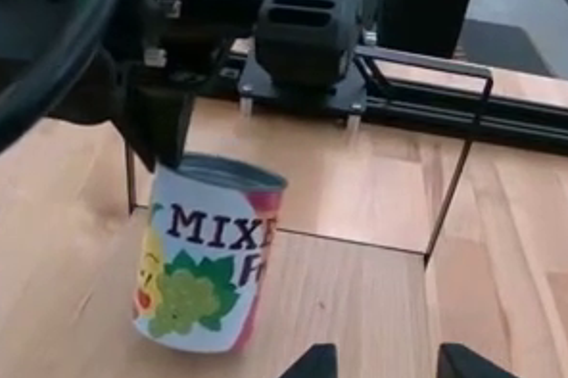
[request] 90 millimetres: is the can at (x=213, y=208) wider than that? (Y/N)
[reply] N
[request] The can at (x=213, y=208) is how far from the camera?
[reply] Looks like 282 millimetres.
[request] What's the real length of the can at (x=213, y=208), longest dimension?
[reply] I make the can at (x=213, y=208) about 96 millimetres.
